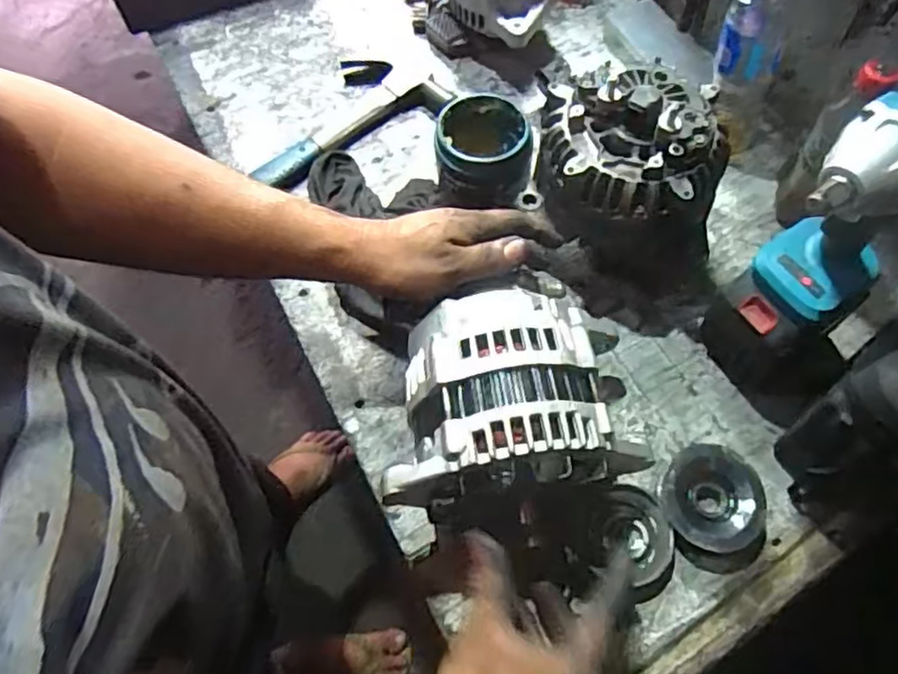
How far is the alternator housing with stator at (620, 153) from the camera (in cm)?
54.5
